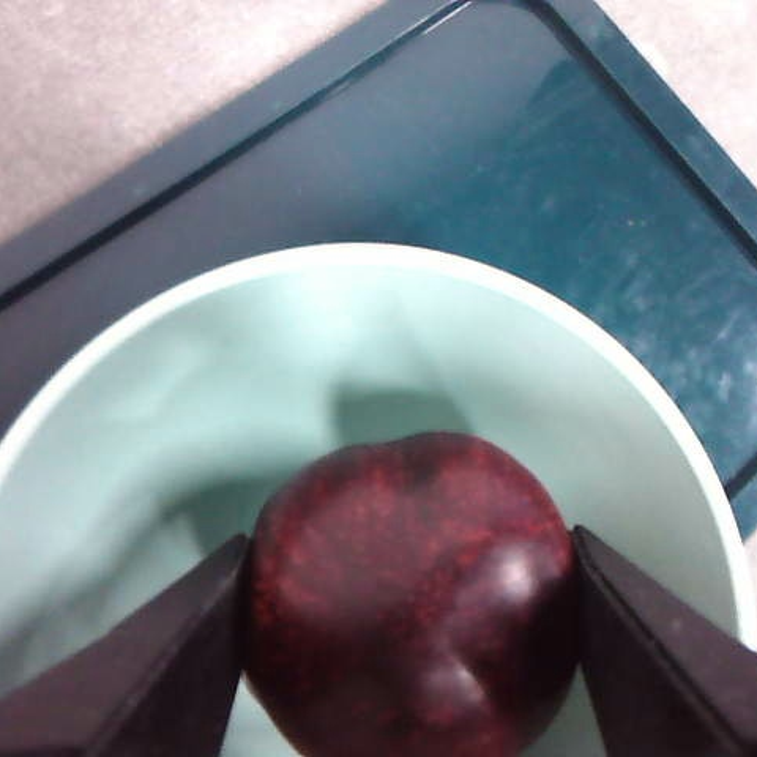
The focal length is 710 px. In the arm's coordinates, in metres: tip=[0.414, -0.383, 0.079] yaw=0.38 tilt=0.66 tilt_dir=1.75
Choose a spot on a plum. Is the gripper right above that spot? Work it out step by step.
Plum: at (410, 592)
Going straight down, the gripper lands at: (419, 551)
Error right in the image ≈ -0.006 m
Error up in the image ≈ -0.006 m
Image right, in the arm's axes = (cos(yaw), sin(yaw)) = (cos(0.38), sin(0.38)) = (0.929, 0.371)
Image up, in the arm's axes = (-sin(yaw), cos(yaw)) = (-0.371, 0.929)
Move = error right × image right + error up × image up = -0.006 × (0.929, 0.371) + (-0.006) × (-0.371, 0.929) = (-0.003, -0.008) m
Target = tip + move = (0.414, -0.383) + (-0.003, -0.008) = (0.411, -0.391) m
Length of the move = √((-0.003)² + (-0.008)²) = 0.009 m
Lined up (within 0.02 m)? 0.009 < 0.02, so yes
